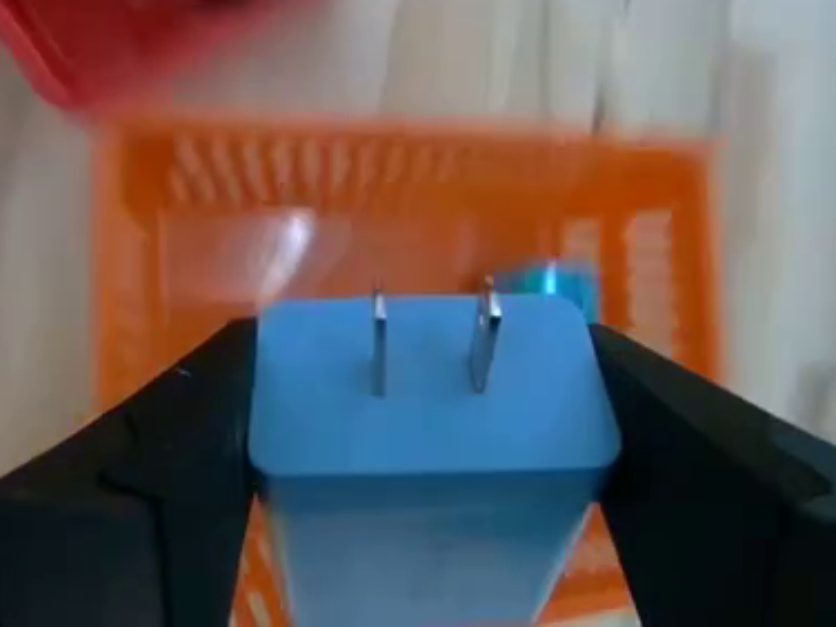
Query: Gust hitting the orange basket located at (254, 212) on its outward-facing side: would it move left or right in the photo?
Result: right
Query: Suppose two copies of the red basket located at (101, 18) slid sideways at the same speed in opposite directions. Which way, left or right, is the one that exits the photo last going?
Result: right
